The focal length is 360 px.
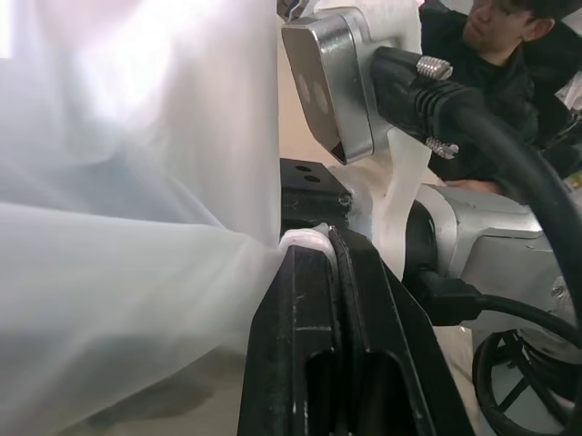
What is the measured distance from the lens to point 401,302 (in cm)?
6.6

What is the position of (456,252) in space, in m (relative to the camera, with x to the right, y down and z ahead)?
(0.069, 0.014, 0.149)

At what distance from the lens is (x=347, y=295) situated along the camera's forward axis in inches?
2.63

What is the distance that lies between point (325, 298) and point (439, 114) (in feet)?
0.15

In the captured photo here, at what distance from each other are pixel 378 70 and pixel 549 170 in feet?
0.16

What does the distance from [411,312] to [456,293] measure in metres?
0.08

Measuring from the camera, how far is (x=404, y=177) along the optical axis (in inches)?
4.58

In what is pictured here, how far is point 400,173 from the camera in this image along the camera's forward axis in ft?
0.38

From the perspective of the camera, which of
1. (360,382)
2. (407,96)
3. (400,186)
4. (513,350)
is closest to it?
(360,382)

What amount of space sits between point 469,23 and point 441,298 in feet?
3.35

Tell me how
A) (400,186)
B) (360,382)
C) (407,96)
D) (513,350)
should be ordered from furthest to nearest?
1. (513,350)
2. (400,186)
3. (407,96)
4. (360,382)

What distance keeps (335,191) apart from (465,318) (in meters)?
0.07

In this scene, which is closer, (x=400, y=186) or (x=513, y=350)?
(x=400, y=186)

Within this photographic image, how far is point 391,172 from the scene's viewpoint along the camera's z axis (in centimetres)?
11.6

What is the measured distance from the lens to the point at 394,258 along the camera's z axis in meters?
0.12

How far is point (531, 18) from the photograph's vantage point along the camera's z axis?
83.2 cm

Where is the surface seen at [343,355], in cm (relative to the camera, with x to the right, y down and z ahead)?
(0.9, 2.3, 6.1)

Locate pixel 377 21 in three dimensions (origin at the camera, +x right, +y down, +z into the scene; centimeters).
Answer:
(2.3, -5.3, 9.5)

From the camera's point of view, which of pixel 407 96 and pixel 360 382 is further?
pixel 407 96

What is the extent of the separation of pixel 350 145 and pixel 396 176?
18mm

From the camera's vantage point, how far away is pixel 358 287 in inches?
2.62

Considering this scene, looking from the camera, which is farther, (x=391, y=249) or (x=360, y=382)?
(x=391, y=249)

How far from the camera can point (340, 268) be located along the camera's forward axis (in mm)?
75
